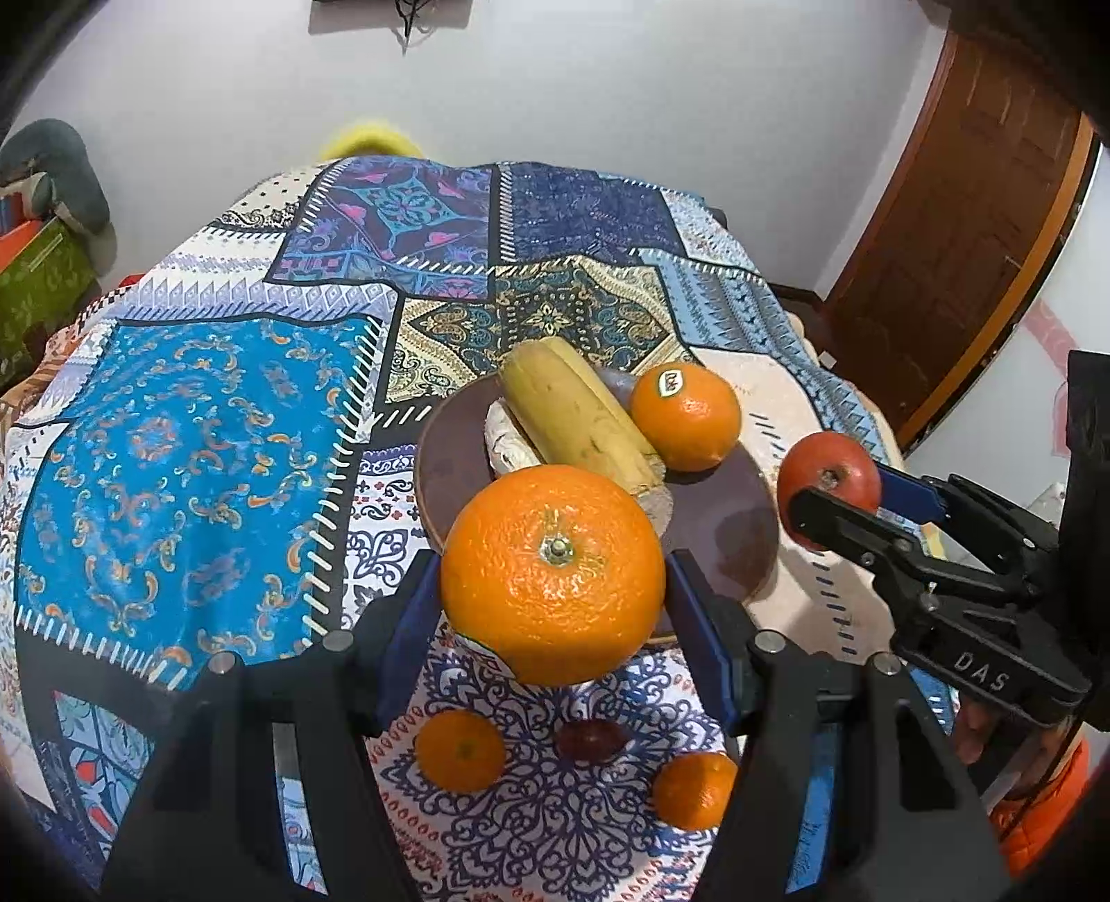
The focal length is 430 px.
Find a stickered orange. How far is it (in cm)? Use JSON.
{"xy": [686, 415], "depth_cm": 21.2}
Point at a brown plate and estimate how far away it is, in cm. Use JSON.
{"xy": [451, 472], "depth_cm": 19.8}
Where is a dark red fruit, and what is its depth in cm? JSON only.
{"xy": [590, 741], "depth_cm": 13.8}
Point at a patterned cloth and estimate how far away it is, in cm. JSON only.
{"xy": [194, 472], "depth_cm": 15.9}
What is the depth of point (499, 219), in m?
0.402
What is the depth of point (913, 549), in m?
0.095
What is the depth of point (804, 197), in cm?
134.6
